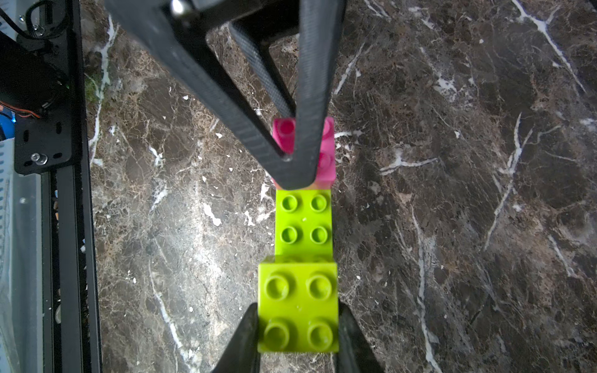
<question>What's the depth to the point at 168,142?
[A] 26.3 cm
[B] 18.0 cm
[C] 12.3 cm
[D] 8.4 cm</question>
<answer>A</answer>
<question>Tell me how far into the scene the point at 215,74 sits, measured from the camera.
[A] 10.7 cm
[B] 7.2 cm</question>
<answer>B</answer>
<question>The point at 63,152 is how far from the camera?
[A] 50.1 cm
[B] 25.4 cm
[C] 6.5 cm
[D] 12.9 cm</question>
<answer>B</answer>
